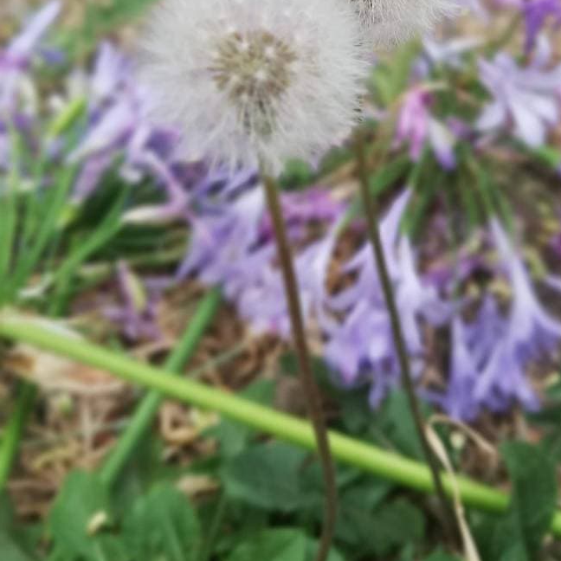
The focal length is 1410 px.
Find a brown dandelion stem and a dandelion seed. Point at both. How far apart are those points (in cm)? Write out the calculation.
Brown dandelion stem: at (400, 338), depth ≈ 31.5 cm
Dandelion seed: at (252, 64), depth ≈ 26.6 cm
Difference across the image ≈ 6.6 cm
Depth difference = 31.5 − 26.6 = 4.9 cm
Straight-line distance = √(difference across the image² + depth difference²) = √(6.6² + 4.9²) = 8.2 cm
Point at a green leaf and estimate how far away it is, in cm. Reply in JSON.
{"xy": [531, 493], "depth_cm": 37.4}
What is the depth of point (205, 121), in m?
0.271
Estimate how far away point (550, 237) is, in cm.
49.5
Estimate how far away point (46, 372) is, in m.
0.436
